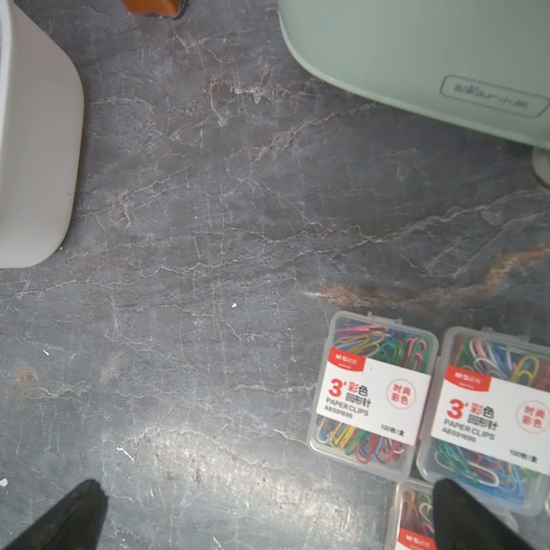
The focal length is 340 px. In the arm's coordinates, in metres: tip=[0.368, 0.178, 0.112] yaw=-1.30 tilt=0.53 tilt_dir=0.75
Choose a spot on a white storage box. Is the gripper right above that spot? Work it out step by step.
White storage box: at (33, 166)
Where the gripper would land: (312, 406)
Error right in the image: about -0.157 m
Error up in the image: about 0.121 m
Image right, in the arm's axes = (cos(yaw), sin(yaw)) = (cos(-1.30), sin(-1.30)) = (0.267, -0.964)
Image up, in the arm's axes = (-sin(yaw), cos(yaw)) = (0.964, 0.267)
Move = error right * image right + error up * image up = -0.157 * (0.267, -0.964) + 0.121 * (0.964, 0.267) = (0.075, 0.184) m
New position = tip + move = (0.368, 0.178) + (0.075, 0.184) = (0.443, 0.362) m
Distance to move = sqrt(0.075^2 + 0.184^2) = 0.199 m
Lined up (within 0.02 m)? 0.199 >= 0.02, so no
